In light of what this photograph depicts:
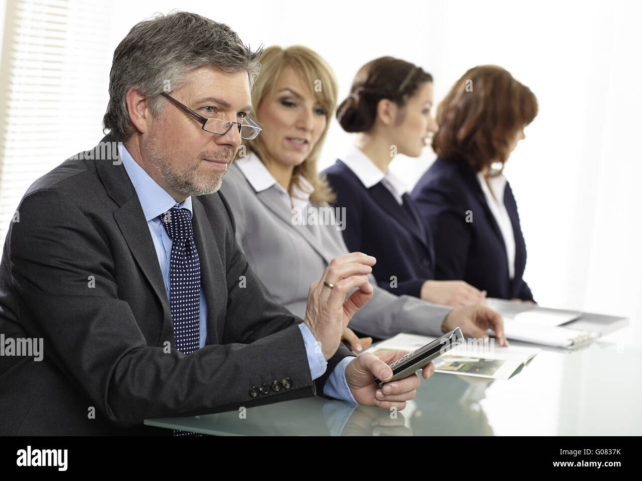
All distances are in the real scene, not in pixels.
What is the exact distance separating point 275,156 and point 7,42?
1.13m

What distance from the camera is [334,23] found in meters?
5.05

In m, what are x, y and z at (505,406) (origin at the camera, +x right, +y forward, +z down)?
(0.41, 1.57, 0.37)

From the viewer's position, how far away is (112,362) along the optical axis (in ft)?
4.17

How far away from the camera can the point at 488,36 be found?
5.41 metres

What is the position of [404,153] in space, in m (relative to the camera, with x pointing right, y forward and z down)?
(0.41, 3.43, -0.43)

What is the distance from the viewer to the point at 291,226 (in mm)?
2472

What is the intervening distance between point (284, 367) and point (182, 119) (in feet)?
1.97

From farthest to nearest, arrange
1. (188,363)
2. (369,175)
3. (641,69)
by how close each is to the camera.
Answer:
(641,69)
(369,175)
(188,363)

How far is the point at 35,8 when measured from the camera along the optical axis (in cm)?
272

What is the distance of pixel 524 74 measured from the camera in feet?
17.4

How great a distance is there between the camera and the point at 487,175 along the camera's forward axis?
3.65 m

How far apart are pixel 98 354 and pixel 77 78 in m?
2.01

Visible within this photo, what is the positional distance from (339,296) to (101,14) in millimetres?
2204

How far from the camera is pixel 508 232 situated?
3.61 m

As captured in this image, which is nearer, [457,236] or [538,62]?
[457,236]

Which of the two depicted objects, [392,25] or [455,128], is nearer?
[455,128]

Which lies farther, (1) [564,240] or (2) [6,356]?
(1) [564,240]

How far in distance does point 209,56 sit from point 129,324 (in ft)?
2.03

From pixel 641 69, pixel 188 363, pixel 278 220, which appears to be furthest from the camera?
pixel 641 69

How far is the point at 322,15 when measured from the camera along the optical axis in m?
4.96

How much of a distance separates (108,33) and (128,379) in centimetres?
222

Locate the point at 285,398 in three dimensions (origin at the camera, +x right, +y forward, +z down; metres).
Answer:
(-0.07, 1.34, 0.30)
